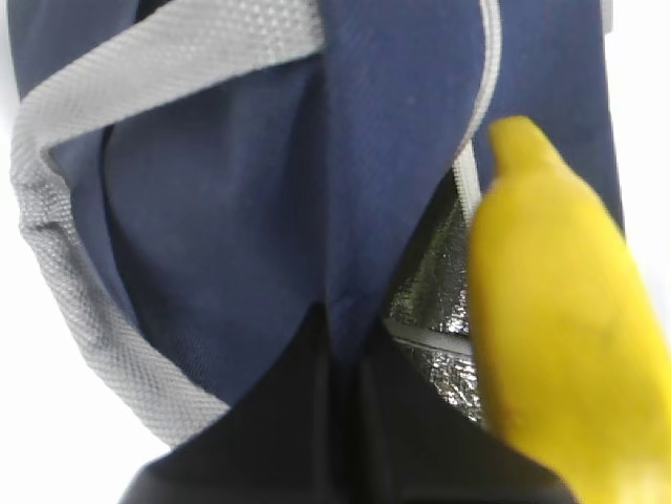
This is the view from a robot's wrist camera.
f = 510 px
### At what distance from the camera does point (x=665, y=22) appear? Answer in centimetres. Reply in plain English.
Close to 33.1 centimeters.

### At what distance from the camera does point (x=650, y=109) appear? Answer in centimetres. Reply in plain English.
Close to 34.1 centimeters.

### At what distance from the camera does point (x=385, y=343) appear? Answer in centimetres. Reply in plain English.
Close to 9.8 centimeters.

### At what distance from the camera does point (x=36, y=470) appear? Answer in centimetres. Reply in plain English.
Close to 25.1 centimeters.

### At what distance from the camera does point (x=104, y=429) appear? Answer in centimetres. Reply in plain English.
Close to 25.9 centimeters.

